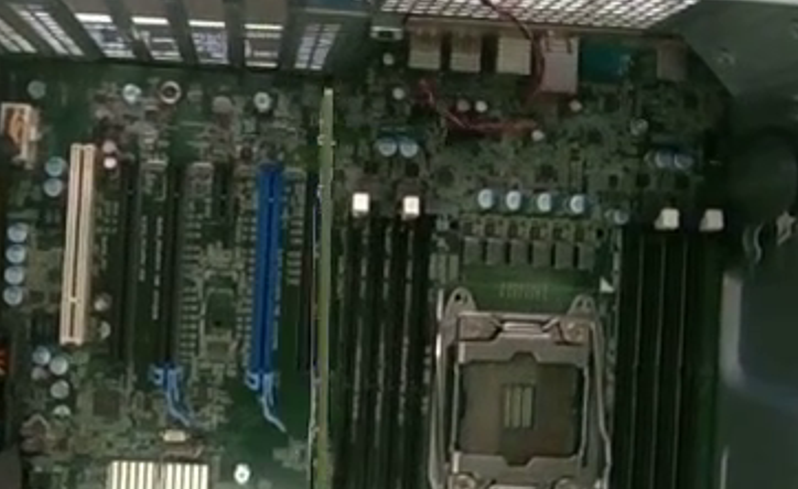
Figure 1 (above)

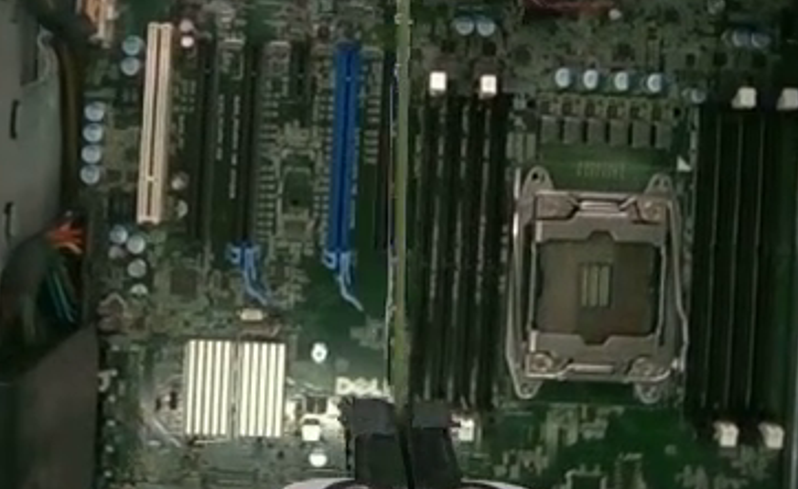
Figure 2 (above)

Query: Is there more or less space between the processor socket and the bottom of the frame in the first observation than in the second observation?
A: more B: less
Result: B
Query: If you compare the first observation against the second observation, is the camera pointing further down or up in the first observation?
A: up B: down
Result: A
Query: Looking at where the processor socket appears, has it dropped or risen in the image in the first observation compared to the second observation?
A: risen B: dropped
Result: B
